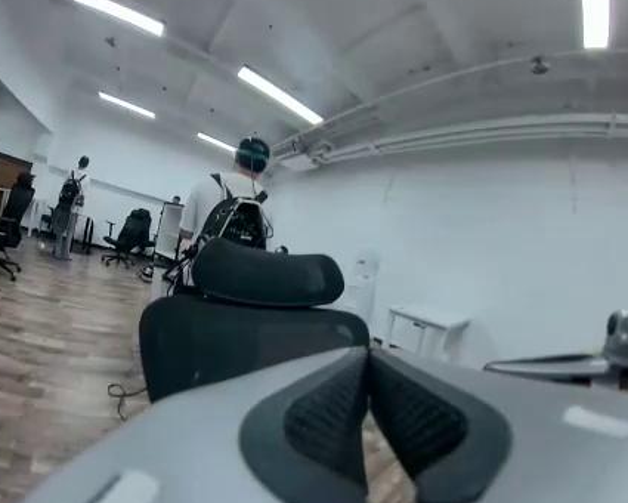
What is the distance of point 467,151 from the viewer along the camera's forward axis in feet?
7.64

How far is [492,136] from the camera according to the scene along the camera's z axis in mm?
1725

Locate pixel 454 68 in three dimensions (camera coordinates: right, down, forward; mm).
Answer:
(1739, -2424, 2001)

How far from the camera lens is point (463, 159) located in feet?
7.76

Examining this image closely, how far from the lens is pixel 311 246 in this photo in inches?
170.72

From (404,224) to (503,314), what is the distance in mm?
1701

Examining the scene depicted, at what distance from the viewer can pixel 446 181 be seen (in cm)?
250.7

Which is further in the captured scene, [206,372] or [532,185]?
[532,185]

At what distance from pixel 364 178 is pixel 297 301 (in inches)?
138.57

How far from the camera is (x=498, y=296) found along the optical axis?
1.83 m

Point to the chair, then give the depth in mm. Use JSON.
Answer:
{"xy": [246, 335], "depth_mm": 473}

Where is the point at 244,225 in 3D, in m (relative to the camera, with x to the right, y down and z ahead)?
(-0.325, -0.118, 1.043)

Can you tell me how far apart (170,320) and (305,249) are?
158.66 inches

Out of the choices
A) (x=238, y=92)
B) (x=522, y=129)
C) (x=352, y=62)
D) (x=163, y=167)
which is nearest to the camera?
(x=522, y=129)

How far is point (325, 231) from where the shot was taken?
4097mm

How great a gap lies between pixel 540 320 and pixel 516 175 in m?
1.65

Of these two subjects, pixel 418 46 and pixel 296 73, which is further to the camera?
pixel 296 73

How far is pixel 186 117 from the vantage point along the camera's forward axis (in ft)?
13.61
